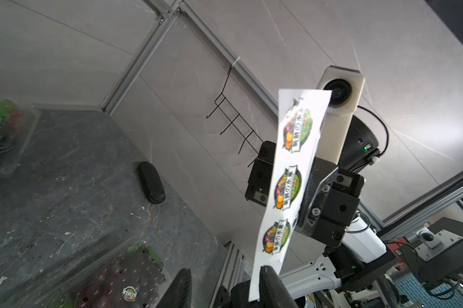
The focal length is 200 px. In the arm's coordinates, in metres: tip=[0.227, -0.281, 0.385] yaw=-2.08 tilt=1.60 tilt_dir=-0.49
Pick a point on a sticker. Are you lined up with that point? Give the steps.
Sticker: at (289, 182)
Where the gripper would land, going straight down: below the image
Error right in the image ≈ -0.004 m
Error up in the image ≈ 0.018 m
Image right, in the arm's axes = (cos(yaw), sin(yaw)) = (cos(-2.08), sin(-2.08)) = (-0.487, -0.873)
Image up, in the arm's axes = (-sin(yaw), cos(yaw)) = (0.873, -0.487)
Move = error right * image right + error up * image up = -0.004 * (-0.487, -0.873) + 0.018 * (0.873, -0.487) = (0.018, -0.005) m
New position = tip + move = (0.227, -0.281) + (0.018, -0.005) = (0.245, -0.286) m
Length of the move = sqrt(0.018^2 + (-0.005)^2) = 0.019 m
Lined up (within 0.02 m)? 0.019 < 0.02, so yes
